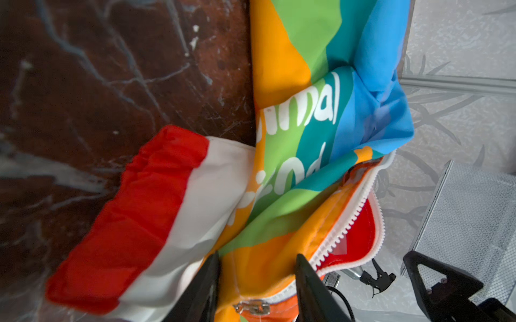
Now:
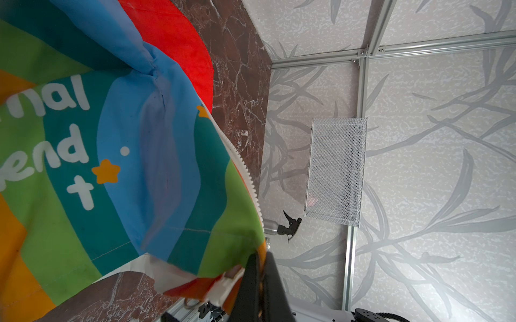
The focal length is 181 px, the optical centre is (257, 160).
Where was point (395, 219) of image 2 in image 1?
out of view
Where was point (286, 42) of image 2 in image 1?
[434, 56]
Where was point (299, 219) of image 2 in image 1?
[392, 275]
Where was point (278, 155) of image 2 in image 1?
[376, 185]
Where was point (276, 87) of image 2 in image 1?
hidden
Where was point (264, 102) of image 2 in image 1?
hidden
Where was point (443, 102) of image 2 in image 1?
out of view
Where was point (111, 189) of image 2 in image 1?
hidden
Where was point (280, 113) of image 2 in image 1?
hidden
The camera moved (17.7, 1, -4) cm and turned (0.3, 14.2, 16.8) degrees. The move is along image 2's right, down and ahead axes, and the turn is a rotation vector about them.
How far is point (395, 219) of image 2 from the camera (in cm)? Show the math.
Match in image 1: out of view, so can't triangulate
Depth by eye ≈ 65.1 cm
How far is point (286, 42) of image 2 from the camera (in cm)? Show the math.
Match in image 1: (434, 56)
Lens distortion: small, but non-square pixels can throw off triangulation
Depth by eye ≈ 71.7 cm
